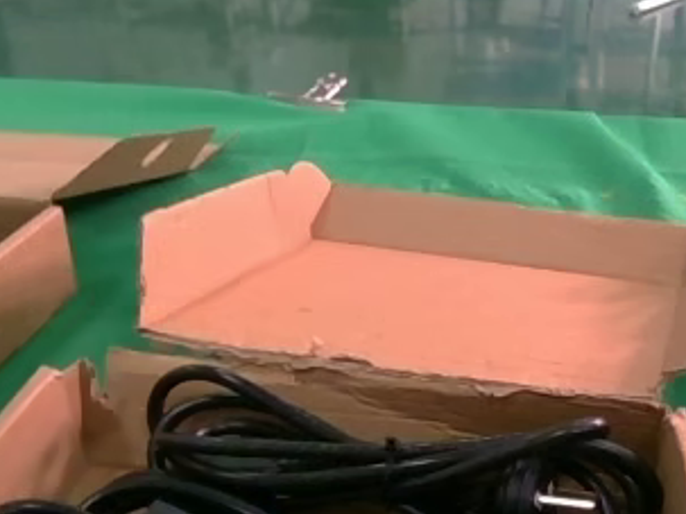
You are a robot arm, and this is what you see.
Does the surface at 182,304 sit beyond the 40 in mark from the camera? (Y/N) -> N
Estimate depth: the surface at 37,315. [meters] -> 0.480 m from the camera.
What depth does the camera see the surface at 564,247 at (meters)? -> The camera is 0.492 m from the surface at 564,247.
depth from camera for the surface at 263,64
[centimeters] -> It's roughly 315.6 cm from the lens.
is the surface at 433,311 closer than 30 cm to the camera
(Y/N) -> N
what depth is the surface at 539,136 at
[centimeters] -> It's about 66.5 cm away.
